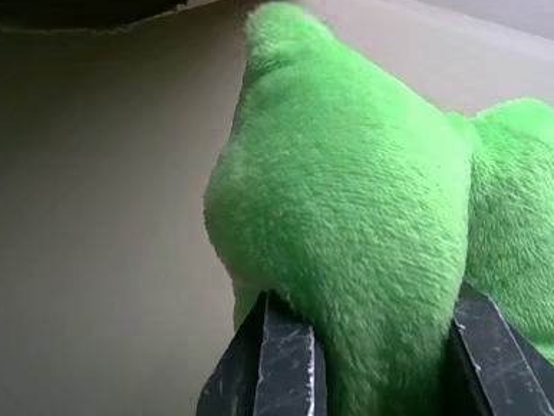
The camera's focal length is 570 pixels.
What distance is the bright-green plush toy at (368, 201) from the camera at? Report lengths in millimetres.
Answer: Around 75 mm.
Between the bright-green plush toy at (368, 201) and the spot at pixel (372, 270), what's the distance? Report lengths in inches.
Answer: Around 0.4 in.
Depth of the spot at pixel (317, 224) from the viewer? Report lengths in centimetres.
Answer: It's about 7.5 cm away.
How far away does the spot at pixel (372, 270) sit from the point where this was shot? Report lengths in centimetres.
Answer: Around 7.2 cm.
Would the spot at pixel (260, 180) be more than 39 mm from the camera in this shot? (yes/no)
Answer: Yes.
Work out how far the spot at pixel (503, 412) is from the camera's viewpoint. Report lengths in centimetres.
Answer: 5.8 cm, roughly.
